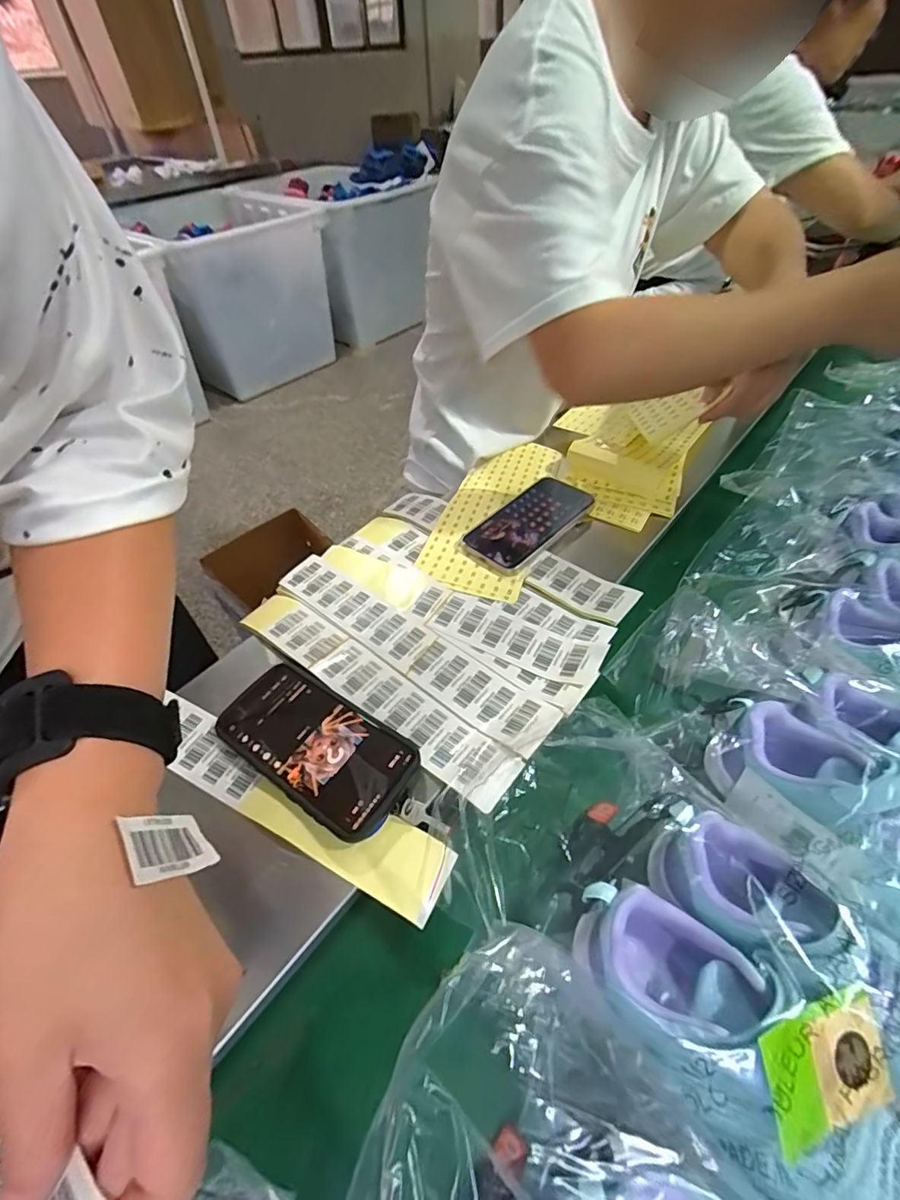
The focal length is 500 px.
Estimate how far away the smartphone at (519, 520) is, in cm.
56.7
